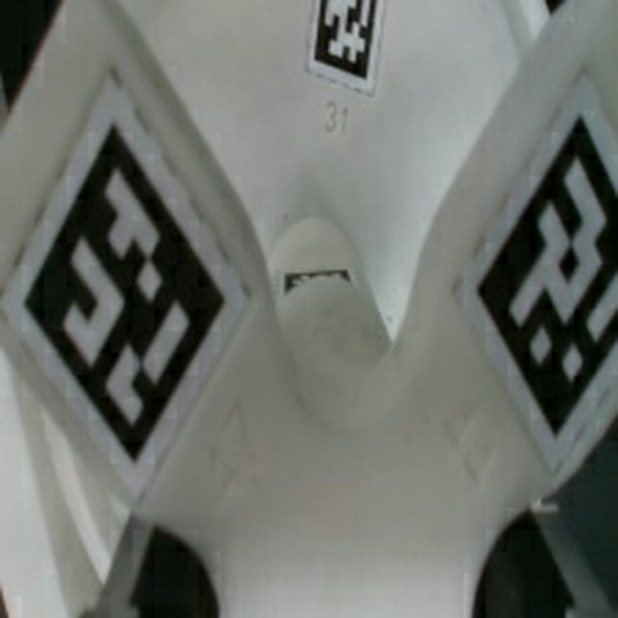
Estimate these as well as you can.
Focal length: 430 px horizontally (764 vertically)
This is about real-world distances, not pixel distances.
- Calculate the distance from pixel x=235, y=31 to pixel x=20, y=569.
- 133 mm.
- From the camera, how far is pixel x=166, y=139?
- 54 mm.
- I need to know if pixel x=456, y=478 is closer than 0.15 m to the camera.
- Yes.
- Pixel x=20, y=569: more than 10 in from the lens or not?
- No.
